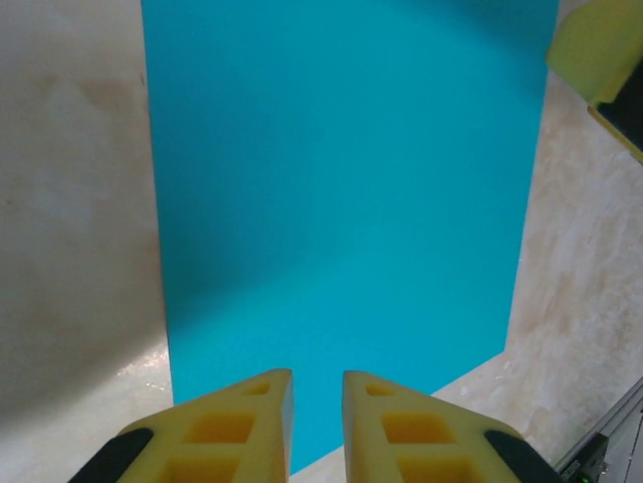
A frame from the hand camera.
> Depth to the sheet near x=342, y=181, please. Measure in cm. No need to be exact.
Its depth is about 13 centimeters.
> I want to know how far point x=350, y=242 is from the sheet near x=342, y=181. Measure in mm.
approx 22 millimeters
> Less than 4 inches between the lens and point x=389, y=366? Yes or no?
No
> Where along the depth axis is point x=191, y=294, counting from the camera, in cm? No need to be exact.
It's roughly 11 centimeters from the lens.
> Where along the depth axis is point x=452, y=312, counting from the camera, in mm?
About 191 millimeters.
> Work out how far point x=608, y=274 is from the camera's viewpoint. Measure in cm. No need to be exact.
Maybe 33 centimeters.
